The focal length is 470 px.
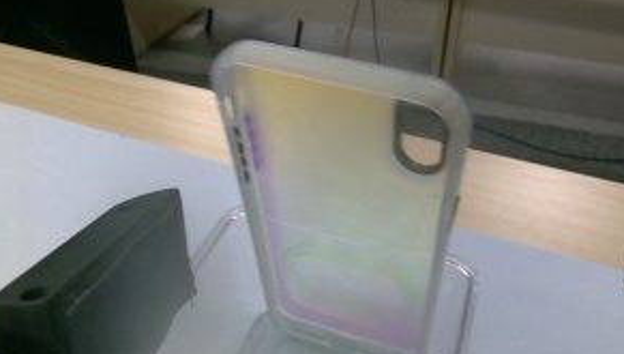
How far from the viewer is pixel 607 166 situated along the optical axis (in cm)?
131.0

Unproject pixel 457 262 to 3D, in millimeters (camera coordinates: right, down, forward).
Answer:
(80, 47, 249)

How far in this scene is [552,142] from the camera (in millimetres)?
1397

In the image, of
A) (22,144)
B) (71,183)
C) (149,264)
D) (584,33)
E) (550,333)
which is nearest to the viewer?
(149,264)

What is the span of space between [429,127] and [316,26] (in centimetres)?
187.2

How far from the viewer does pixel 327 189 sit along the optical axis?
155mm

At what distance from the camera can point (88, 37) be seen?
1337 millimetres

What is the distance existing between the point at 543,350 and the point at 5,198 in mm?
321

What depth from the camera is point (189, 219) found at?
0.287 m

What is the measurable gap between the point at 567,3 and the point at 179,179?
1.211 meters

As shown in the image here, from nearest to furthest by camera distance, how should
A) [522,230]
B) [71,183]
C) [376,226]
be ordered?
1. [376,226]
2. [522,230]
3. [71,183]

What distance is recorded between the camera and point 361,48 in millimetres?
1532

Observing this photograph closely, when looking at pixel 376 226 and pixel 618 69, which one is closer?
pixel 376 226

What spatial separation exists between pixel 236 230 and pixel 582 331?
7.45 inches

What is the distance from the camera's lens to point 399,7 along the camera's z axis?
132.5 cm

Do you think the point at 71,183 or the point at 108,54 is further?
the point at 108,54

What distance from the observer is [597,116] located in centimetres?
144.1

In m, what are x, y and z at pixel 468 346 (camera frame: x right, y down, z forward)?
(0.074, 0.080, 0.212)

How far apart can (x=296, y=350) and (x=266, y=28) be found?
1.959 meters

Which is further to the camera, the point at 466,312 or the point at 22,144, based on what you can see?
the point at 22,144

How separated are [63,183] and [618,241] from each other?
35.8 centimetres

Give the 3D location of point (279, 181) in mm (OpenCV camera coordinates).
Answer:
(-10, 1, 159)

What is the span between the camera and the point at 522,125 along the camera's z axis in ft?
4.819
